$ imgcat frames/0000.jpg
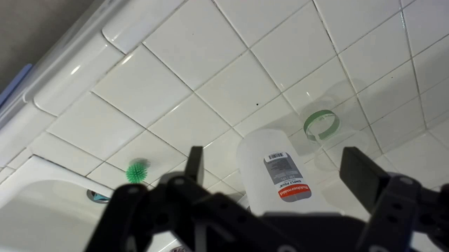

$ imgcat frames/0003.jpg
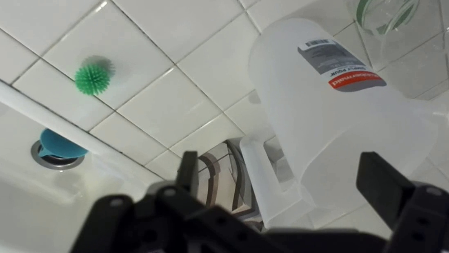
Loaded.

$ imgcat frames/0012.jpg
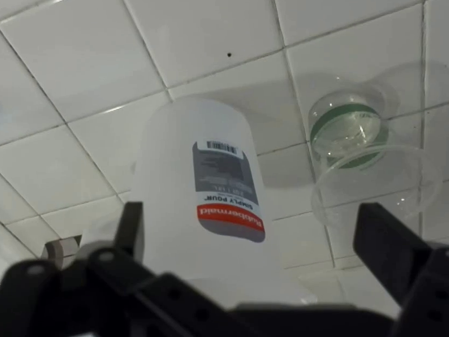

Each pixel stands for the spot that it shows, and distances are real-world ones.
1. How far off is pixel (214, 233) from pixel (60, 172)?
26 centimetres.
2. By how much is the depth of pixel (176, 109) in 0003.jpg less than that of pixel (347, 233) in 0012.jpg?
10 centimetres.
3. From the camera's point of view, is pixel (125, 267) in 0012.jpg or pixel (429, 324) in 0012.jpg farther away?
Pixel (125, 267) in 0012.jpg.
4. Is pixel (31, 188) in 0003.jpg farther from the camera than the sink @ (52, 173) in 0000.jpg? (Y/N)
Y.
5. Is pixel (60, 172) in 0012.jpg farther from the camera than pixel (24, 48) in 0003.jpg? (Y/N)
Y.
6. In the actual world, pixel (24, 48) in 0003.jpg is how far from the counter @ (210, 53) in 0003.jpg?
21 centimetres.
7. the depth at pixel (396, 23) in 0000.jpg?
41 centimetres.
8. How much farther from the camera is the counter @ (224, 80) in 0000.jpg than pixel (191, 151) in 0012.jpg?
12 centimetres.
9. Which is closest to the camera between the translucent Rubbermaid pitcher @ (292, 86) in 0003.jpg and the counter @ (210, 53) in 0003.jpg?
The translucent Rubbermaid pitcher.
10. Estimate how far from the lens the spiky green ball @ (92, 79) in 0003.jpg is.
35 centimetres.
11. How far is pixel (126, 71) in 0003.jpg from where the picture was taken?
38 centimetres.
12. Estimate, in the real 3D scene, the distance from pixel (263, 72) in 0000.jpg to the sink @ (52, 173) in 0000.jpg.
42 centimetres.
